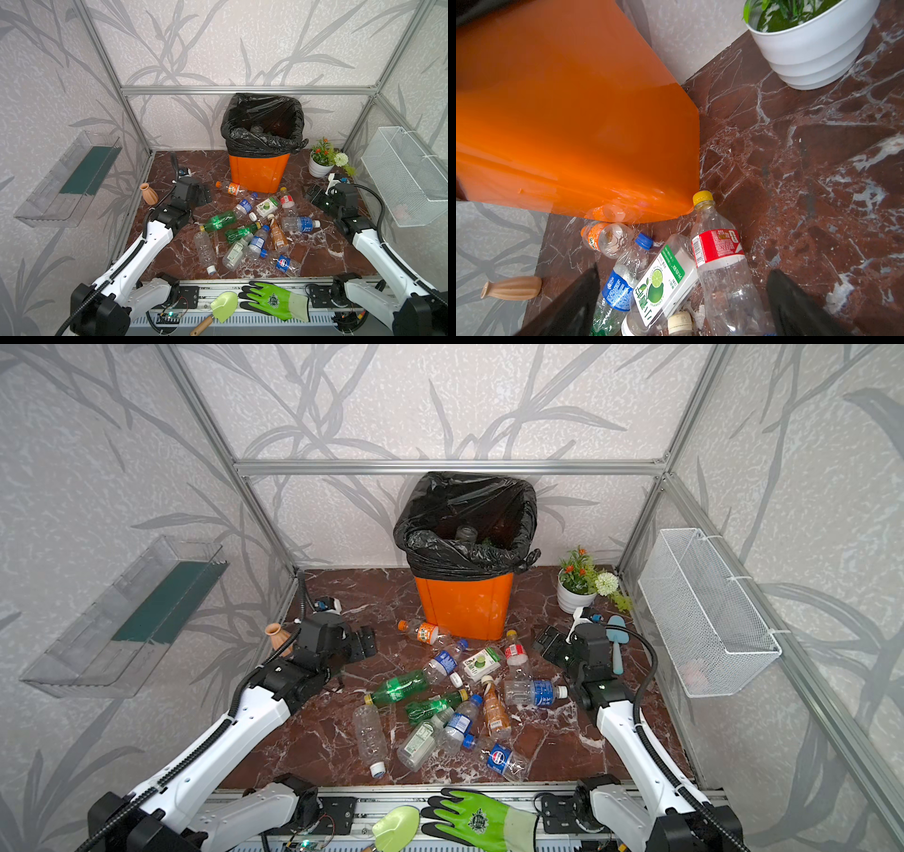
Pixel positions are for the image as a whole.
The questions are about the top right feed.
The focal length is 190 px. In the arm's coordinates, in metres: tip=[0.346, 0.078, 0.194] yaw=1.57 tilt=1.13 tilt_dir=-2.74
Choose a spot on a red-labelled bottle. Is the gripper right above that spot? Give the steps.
Red-labelled bottle: pixel (718, 247)
Going straight down, the gripper lands at: (778, 280)
Gap right in the picture ≈ -0.043 m
Gap up in the picture ≈ 0.031 m
Picture right, in the arm's axes = (cos(yaw), sin(yaw)) = (cos(1.57), sin(1.57)) = (0.001, 1.000)
Picture up, in the arm's axes = (-sin(yaw), cos(yaw)) = (-1.000, 0.001)
Move = gap right × picture right + gap up × picture up = -0.043 × (0.001, 1.000) + 0.031 × (-1.000, 0.001) = (-0.031, -0.043) m
Target = tip + move = (0.346, 0.078) + (-0.031, -0.043) = (0.315, 0.035) m
Distance to move = √((-0.031)² + (-0.043)²) = 0.053 m
Lined up (within 0.02 m)? 0.053 ≥ 0.02, so no
